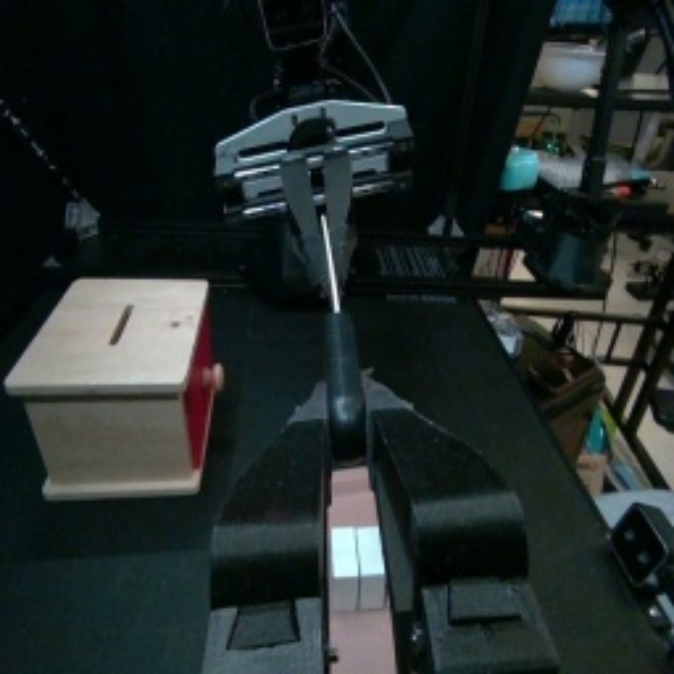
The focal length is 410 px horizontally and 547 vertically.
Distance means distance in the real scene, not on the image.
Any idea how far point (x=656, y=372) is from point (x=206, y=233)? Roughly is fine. 152 centimetres
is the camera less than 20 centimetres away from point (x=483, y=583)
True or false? True
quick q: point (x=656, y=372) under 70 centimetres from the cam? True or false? False
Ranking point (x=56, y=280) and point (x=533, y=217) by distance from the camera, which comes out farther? Point (x=533, y=217)
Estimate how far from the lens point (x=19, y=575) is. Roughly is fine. 34 centimetres
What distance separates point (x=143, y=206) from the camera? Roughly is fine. 81 centimetres
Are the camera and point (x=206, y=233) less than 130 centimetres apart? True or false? True
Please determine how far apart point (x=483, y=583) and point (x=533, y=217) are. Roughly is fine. 87 centimetres
